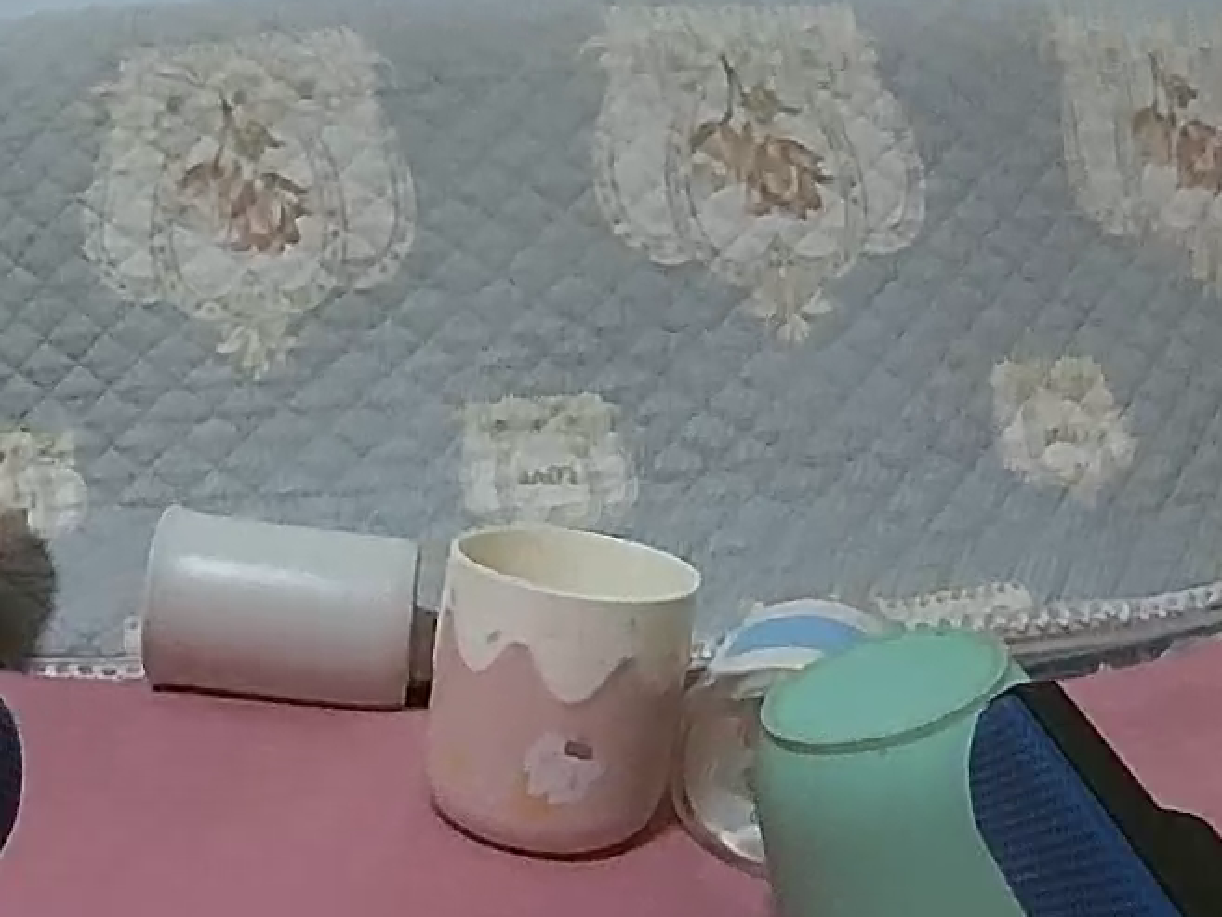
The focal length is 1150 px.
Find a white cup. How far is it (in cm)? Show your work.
Pixel: (278, 633)
Edges: (279, 701), (297, 527)
Apparent span = √((297 − 279)² + (701 − 527)²) = 175 px
Actual span ≈ 7.3 cm
Distance = focal length × actual span ÷ apparent span = 1150 × 7.3 ÷ 175 = 48.0 cm
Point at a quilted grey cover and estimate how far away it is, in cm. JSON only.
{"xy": [780, 257], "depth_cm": 61.8}
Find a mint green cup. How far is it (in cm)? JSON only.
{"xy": [882, 824], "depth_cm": 25.7}
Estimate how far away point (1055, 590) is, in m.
0.547
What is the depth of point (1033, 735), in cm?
9.6
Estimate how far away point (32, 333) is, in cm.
62.5
